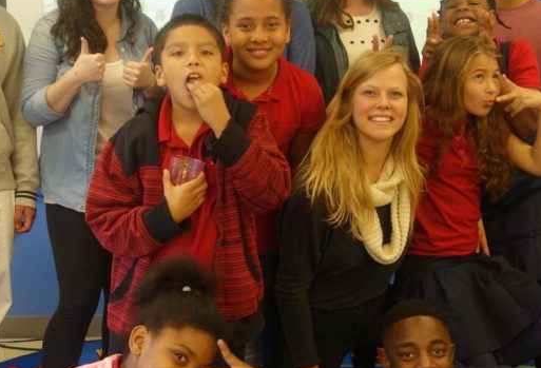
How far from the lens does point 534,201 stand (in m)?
2.32

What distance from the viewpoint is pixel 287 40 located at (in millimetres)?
2176

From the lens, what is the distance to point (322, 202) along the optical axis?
2060 millimetres

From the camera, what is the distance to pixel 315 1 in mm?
2624

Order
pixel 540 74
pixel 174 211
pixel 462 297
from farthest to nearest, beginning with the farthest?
pixel 540 74 → pixel 462 297 → pixel 174 211

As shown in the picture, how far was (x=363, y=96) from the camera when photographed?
2061 mm

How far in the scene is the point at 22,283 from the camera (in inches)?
146

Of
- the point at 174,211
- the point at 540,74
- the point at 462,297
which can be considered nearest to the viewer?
the point at 174,211

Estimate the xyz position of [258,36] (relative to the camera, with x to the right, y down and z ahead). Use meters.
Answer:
(-0.03, -0.36, 2.08)

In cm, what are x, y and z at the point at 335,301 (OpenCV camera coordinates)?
(17, 30, 217)

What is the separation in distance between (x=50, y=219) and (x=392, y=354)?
1130 millimetres

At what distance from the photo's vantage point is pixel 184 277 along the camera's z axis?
67.5 inches

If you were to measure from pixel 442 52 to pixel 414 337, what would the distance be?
31.9 inches

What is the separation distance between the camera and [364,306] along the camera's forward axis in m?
2.22

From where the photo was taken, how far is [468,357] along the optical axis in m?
2.12

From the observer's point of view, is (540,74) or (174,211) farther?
(540,74)

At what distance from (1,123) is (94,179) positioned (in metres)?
0.59

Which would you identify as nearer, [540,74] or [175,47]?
[175,47]

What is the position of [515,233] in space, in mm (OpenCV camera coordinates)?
(703, 143, 2350)

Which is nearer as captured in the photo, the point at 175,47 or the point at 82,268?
the point at 175,47

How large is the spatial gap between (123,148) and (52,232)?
64 cm

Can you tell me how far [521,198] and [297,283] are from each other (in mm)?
714

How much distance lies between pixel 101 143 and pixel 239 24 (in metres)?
0.60
